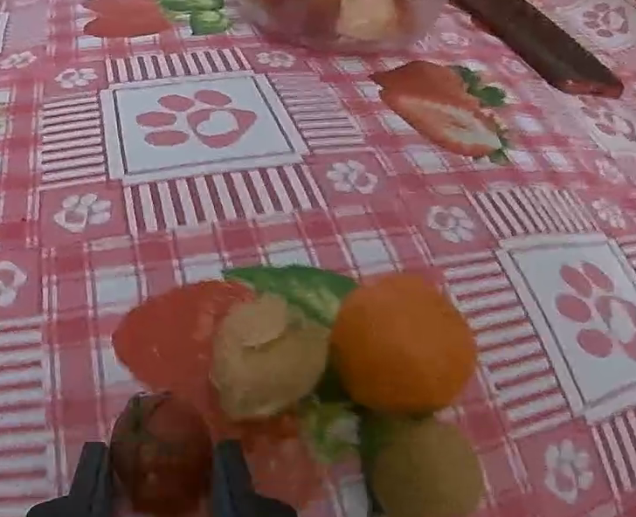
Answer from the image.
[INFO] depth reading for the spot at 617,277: 7.8in.
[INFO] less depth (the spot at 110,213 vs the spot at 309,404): The spot at 309,404.
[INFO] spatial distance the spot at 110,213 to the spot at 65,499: 4.3in.
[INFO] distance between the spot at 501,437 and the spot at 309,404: 2.3in.
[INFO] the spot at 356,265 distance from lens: 6.8in.
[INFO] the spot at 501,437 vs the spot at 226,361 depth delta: 0.8in.
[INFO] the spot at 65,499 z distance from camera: 3.2in.
